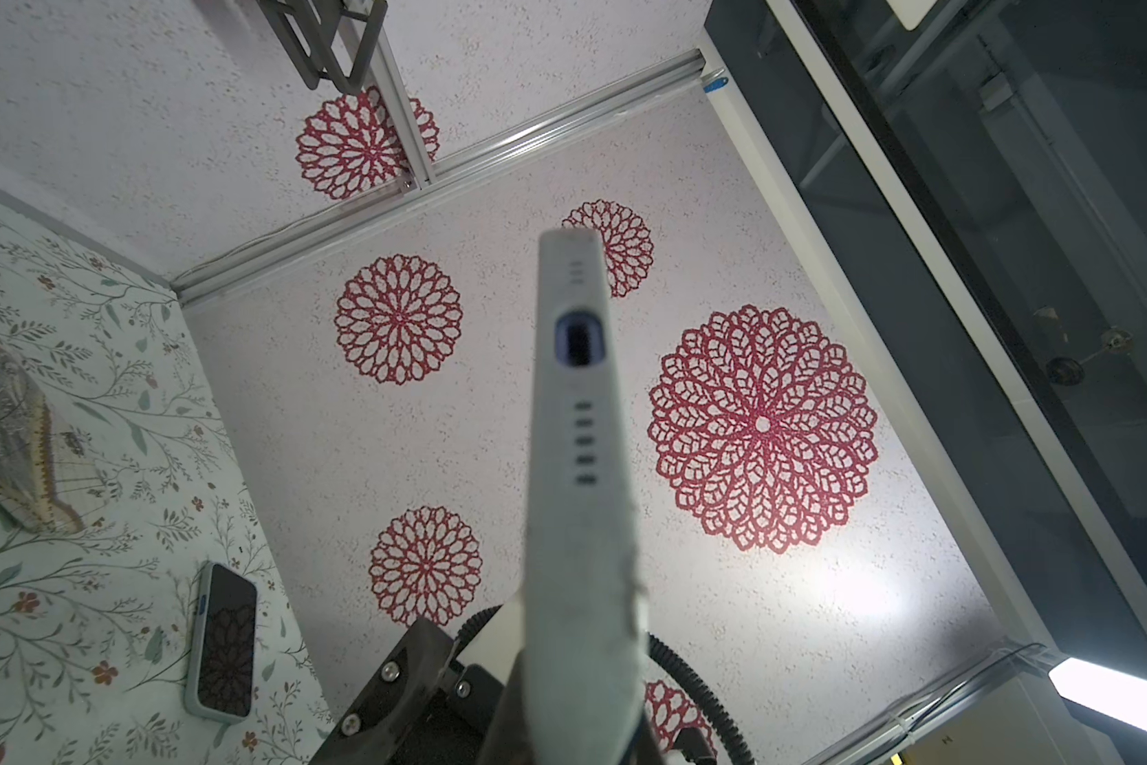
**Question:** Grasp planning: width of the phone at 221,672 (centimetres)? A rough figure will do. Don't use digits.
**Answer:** seven centimetres

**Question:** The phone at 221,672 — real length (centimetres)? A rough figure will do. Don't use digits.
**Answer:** fourteen centimetres

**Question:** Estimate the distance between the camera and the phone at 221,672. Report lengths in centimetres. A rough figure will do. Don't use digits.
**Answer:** forty-five centimetres

